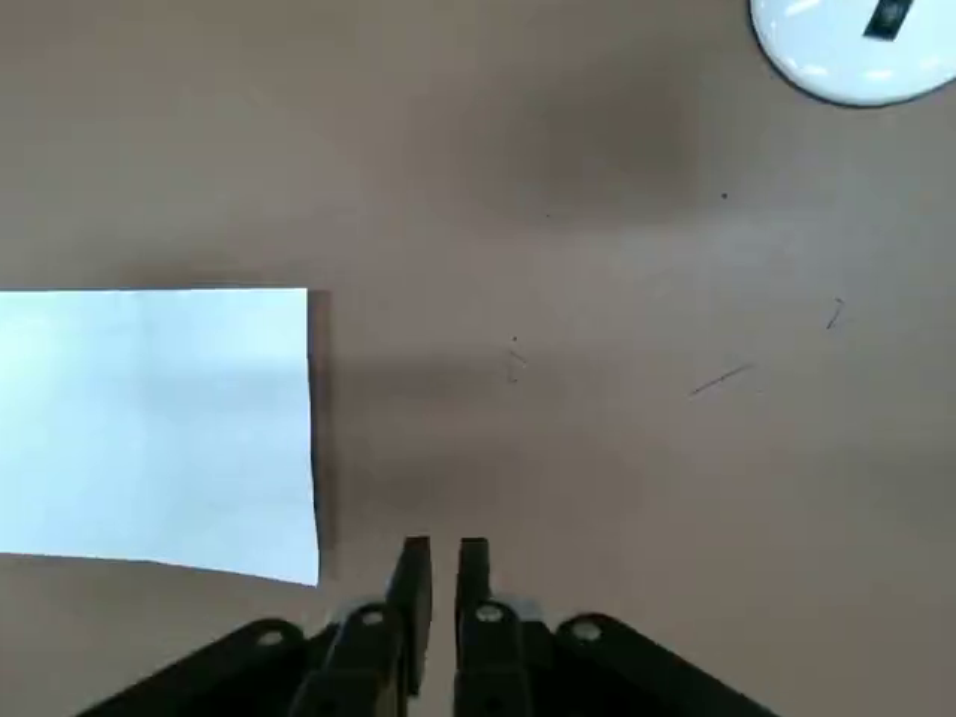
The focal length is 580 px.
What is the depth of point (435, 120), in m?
0.371
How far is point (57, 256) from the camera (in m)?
0.430
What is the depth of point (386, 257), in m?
0.385
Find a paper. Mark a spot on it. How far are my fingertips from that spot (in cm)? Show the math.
Where the fingertips would meet: pixel (448, 563), depth ≈ 15.6 cm
Paper: pixel (157, 436), depth ≈ 42.5 cm
Forward = object depth − fingertip depth = 42.5 − 15.6 = 26.9 cm
Right of the fingertips ≈ -23.0 cm
Down from the fingertips ≈ 0.2 cm
Total distance = √(forward² + right² + down²) = √(26.9² + (-23.0)² + 0.2²) = 35.4 cm
